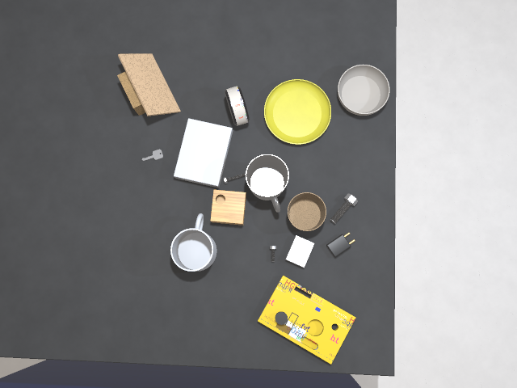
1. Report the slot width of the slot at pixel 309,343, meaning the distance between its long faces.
1.5 cm
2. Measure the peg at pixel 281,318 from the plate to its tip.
1.3 cm
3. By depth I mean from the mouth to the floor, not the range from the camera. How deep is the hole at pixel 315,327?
1.3 cm
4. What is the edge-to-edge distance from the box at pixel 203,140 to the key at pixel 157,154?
4.0 cm
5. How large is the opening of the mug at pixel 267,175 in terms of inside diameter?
8.8 cm
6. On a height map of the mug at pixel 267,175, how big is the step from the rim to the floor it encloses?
9.5 cm
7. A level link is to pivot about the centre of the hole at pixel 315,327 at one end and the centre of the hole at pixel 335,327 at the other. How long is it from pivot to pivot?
4.2 cm
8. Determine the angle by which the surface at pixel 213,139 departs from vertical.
90°
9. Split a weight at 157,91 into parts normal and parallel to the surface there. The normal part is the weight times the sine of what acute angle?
44°
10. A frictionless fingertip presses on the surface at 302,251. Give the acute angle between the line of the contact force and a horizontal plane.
90°
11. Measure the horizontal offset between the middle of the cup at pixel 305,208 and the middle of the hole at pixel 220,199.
19.1 cm
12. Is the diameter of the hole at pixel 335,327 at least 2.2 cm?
Nope
